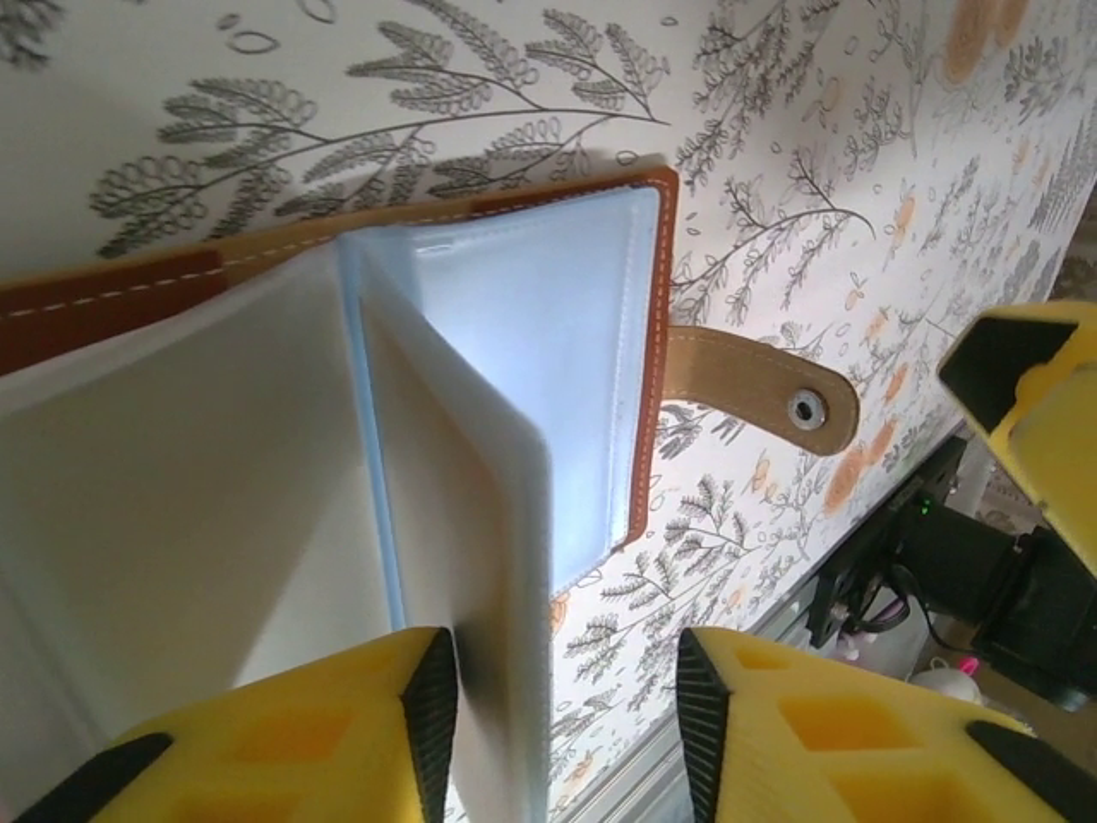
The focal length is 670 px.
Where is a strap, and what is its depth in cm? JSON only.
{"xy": [755, 386], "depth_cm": 16.1}
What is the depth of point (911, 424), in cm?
39.2
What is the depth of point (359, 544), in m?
0.12
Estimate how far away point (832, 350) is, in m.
0.26
